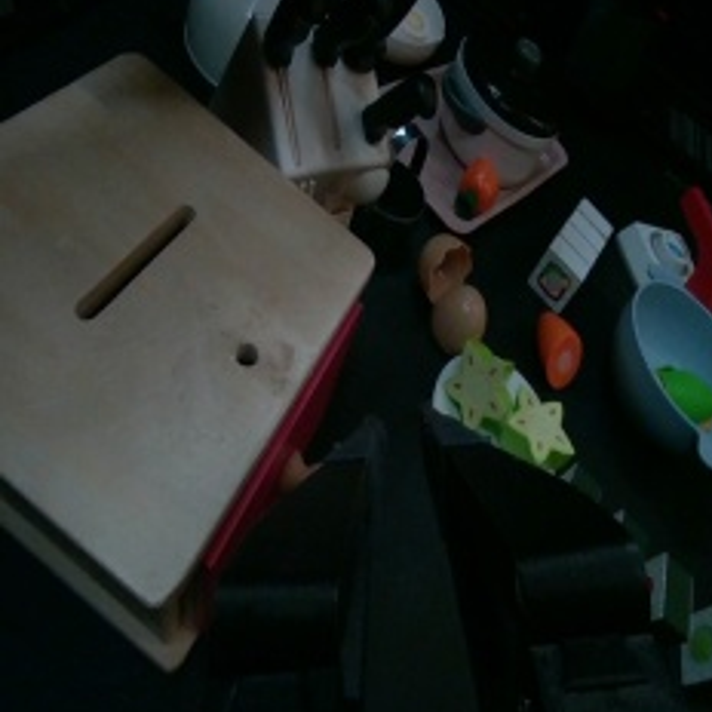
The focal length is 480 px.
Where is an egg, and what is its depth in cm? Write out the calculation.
Pixel: (458, 317)
Endpoints: (434, 320), (486, 320)
Span in pixels = 486 - 434 = 52 px
Physical span ≈ 5.0 cm
Distance = focal length × physical span / span in pixels = 480 × 5.0 / 52 = 46.2 cm
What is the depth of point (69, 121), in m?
0.27
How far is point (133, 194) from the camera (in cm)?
26.5
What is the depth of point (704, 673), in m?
0.39
